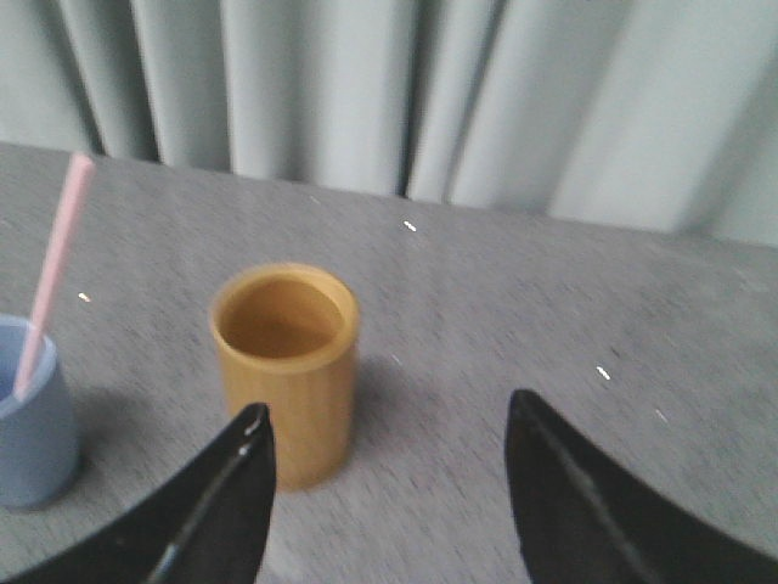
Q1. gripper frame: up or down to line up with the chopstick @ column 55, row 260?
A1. down

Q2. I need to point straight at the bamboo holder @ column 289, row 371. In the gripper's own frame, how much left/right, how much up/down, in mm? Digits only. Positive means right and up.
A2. -52, -77

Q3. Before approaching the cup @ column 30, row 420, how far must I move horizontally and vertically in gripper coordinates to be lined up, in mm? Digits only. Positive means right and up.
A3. -188, -108

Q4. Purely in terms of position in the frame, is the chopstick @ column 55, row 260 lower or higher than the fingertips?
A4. higher

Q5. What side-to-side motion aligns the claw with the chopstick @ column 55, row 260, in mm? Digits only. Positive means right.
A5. -171

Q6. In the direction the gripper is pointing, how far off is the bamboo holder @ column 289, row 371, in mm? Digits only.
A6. 164

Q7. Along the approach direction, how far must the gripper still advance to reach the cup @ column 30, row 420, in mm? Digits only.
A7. 168

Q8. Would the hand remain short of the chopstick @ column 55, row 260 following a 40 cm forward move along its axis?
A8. no

